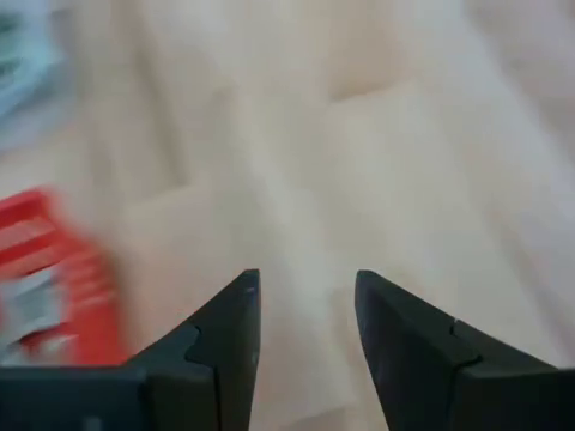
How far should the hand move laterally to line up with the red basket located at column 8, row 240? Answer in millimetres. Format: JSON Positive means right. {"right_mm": -131}
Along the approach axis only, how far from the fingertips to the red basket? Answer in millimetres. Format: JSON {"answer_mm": 64}
